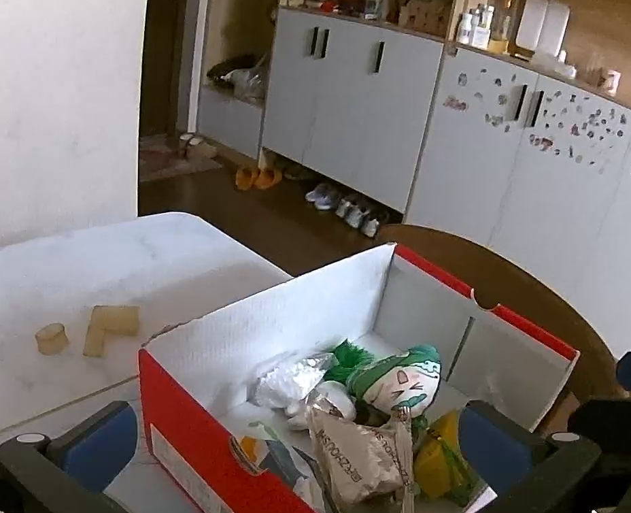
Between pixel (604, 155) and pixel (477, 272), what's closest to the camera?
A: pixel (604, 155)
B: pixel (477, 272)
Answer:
B
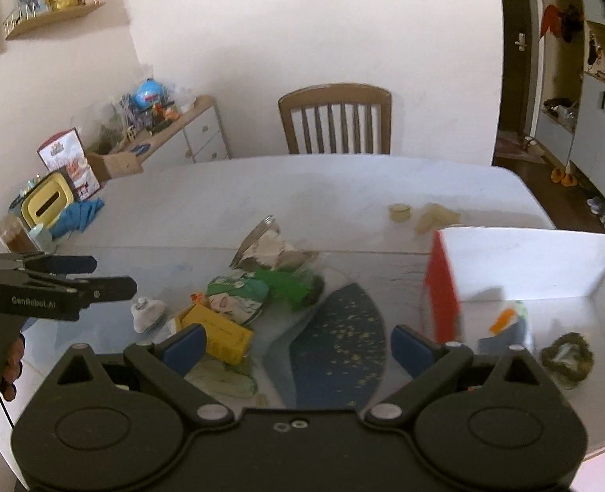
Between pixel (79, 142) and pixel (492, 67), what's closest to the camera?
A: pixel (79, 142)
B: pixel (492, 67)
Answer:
A
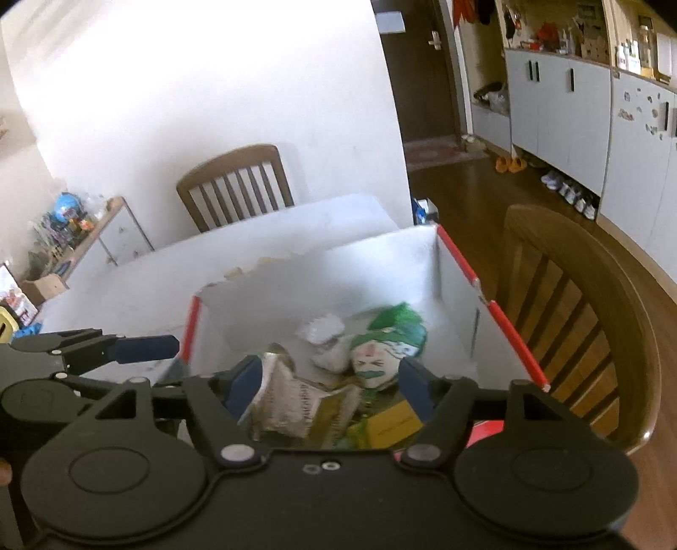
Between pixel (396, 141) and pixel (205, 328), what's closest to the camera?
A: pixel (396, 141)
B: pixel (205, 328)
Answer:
B
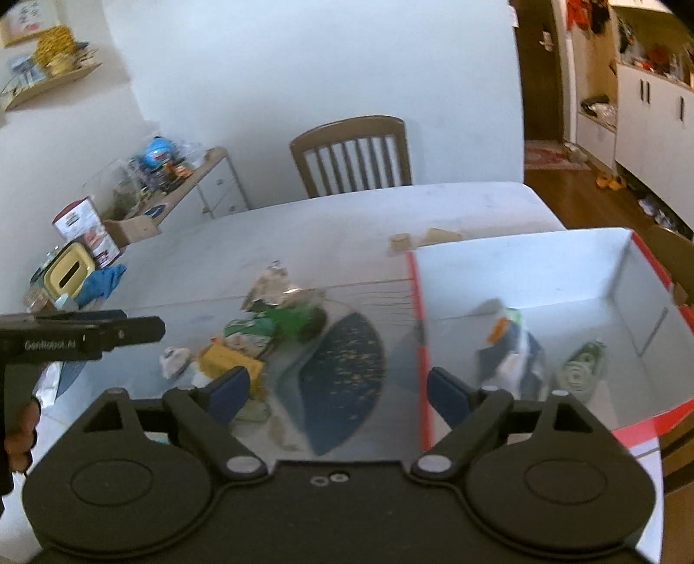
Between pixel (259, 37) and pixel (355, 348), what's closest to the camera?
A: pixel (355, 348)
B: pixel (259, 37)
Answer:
A
